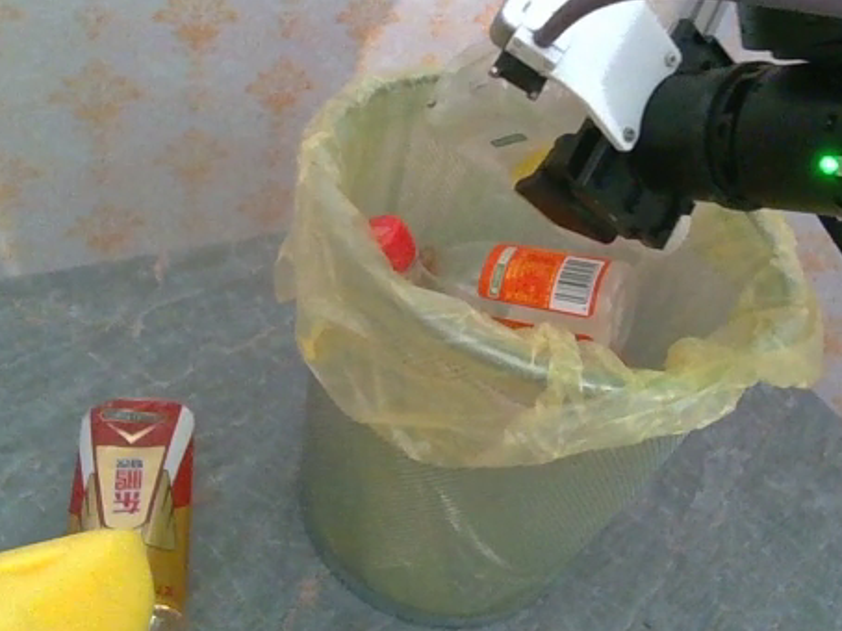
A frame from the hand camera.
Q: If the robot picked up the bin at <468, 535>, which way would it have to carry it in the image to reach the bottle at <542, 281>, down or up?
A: up
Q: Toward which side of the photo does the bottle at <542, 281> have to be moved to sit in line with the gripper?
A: left
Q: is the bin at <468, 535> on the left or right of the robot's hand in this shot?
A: left
